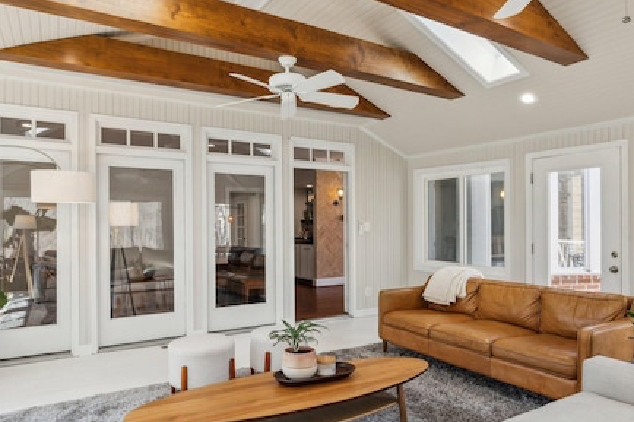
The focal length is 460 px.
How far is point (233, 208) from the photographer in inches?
228

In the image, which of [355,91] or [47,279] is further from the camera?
[355,91]

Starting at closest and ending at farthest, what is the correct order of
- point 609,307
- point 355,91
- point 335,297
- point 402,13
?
1. point 609,307
2. point 402,13
3. point 355,91
4. point 335,297

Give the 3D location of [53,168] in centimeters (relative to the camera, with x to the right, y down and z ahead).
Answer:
(-267, -42, 481)

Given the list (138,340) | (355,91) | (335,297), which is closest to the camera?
(138,340)

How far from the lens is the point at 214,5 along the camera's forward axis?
3.70 meters

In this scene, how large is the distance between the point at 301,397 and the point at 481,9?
8.89 ft

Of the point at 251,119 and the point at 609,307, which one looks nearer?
the point at 609,307

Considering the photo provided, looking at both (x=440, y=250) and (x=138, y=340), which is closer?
(x=138, y=340)

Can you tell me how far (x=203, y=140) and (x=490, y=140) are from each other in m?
3.55

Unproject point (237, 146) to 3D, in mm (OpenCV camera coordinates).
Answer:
(-987, -792, 5858)

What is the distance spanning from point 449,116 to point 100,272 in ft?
14.4

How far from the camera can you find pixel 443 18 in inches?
124

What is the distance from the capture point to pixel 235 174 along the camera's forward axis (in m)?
5.82

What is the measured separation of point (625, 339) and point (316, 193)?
23.2ft

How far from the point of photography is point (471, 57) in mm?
4698

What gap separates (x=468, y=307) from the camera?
4420 mm

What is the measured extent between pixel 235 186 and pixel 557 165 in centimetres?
377

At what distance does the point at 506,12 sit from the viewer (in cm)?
253

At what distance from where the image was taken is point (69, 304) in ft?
15.7

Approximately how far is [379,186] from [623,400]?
491 cm

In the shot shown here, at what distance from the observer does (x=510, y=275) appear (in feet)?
18.6

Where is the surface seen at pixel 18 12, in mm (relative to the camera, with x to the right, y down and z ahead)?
(-2093, -1388, 3391)
